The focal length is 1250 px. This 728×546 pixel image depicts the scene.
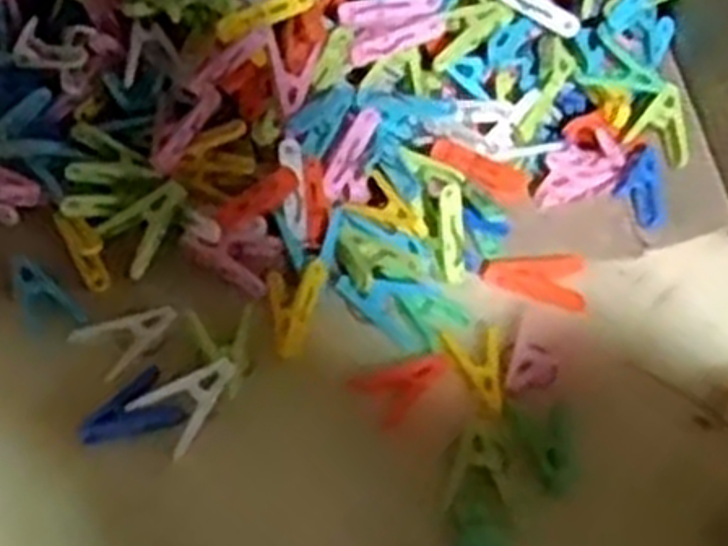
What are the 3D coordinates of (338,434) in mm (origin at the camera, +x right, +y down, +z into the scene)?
(-13, 81, 624)

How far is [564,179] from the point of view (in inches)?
29.03

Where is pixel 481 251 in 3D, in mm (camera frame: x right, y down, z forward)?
(64, -12, 702)

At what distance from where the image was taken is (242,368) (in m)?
0.636

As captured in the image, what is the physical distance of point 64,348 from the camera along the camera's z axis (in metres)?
0.622

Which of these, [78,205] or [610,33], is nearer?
[78,205]

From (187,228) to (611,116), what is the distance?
0.252m

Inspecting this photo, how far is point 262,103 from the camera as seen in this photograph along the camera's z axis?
2.298 feet

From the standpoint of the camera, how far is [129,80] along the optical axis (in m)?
0.702

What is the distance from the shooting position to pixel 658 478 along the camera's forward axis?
659 millimetres

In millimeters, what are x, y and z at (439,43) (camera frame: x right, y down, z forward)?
(43, -135, 738)

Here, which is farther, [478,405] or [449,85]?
[449,85]

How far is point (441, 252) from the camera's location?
687 mm

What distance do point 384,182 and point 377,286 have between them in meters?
0.066

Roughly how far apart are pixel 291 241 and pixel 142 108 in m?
0.123

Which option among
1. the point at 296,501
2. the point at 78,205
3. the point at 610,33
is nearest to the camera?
the point at 296,501

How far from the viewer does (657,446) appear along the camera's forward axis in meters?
0.665

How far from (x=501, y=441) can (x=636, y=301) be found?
128 millimetres

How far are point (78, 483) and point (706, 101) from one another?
41.8 centimetres

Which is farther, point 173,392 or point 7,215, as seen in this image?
point 7,215

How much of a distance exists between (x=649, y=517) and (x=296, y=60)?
0.308 meters

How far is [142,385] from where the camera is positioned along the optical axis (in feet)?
2.015

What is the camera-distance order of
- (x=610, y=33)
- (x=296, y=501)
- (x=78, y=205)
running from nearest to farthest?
(x=296, y=501)
(x=78, y=205)
(x=610, y=33)
